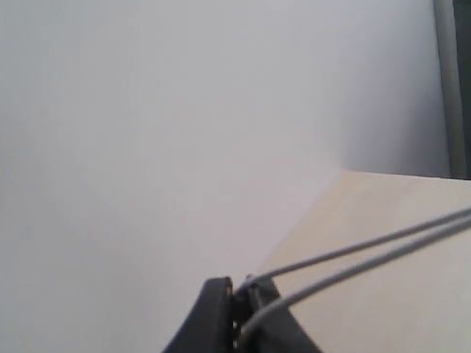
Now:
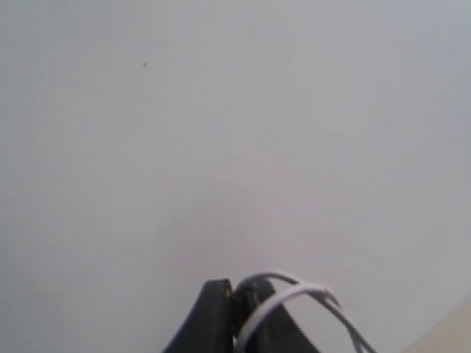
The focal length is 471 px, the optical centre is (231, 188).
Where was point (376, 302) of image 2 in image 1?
[206, 258]
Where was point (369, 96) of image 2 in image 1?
[181, 21]
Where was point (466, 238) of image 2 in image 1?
[286, 183]
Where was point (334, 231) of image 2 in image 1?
[155, 181]
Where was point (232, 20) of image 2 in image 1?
out of view
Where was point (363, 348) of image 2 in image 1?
hidden
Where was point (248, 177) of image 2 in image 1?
[38, 114]
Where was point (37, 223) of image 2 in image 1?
out of view
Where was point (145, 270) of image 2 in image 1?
out of view
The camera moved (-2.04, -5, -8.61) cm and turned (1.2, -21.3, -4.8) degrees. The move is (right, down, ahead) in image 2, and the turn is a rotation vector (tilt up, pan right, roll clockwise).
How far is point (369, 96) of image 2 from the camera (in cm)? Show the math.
Match in image 1: (181, 21)
Lens distortion: small
Corrected for the turn = (181, 21) rotated by (-1.2, 21.3, 4.8) degrees = (373, 30)
Disparity in y = 30 - 96 = -66 px
Pixels from centre = 30 - 188 = -158 px
Depth = (focal length * move down - pixels from centre * move ahead) / disparity = (471 * (-5) - (-158) * (-8.61)) / (-66) = (-2355 - 1360.38) / (-66) = -3715.38 / (-66) = 56.3 cm
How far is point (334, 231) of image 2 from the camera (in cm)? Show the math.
Match in image 1: (155, 181)
Lens distortion: small
Corrected for the turn = (155, 181) rotated by (-1.2, 21.3, 4.8) degrees = (333, 192)
Disparity in y = 192 - 231 = -39 px
Pixels from centre = 192 - 188 = 4 px
Depth = (focal length * move down - pixels from centre * move ahead) / disparity = (471 * (-5) - 4 * (-8.61)) / (-39) = (-2355 - (-34.44)) / (-39) = -2320.56 / (-39) = 59.5 cm
